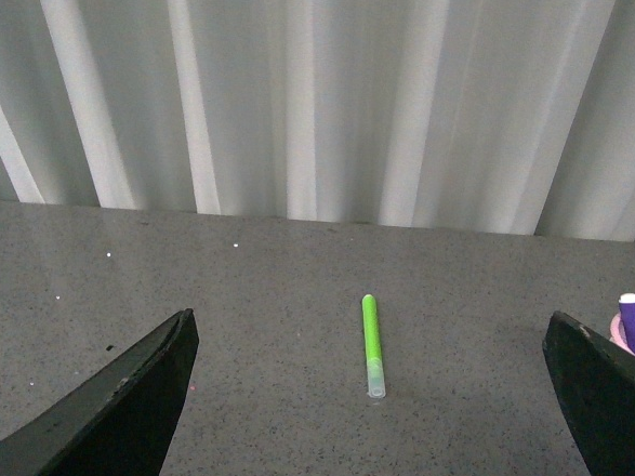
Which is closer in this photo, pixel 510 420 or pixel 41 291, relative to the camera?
pixel 510 420

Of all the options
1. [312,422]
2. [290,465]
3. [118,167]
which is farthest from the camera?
[118,167]

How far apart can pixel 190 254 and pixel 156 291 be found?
8.2cm

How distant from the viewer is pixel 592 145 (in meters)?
0.612

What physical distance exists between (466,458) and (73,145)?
0.677 m

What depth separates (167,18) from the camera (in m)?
0.545

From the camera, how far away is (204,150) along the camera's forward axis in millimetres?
618

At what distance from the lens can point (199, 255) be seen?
589mm

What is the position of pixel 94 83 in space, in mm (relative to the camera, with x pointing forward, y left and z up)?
(577, 297, 205)

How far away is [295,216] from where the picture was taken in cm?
68.7

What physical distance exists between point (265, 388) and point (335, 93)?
0.380 metres

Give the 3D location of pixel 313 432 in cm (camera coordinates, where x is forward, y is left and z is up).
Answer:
(36.9, 0.4, -16.6)

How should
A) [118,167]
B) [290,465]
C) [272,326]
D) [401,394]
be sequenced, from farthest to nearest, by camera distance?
[118,167]
[272,326]
[401,394]
[290,465]

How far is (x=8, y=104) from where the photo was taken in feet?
1.968

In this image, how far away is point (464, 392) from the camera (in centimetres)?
40.9

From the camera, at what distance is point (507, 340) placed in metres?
0.468

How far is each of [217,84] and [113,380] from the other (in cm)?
56.0

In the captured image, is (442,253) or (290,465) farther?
(442,253)

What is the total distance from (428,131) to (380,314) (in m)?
0.257

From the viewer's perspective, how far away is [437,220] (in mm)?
685

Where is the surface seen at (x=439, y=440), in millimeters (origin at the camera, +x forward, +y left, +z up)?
(365, -105, -174)

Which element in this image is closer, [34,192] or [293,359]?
[293,359]

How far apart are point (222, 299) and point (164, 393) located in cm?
44.1
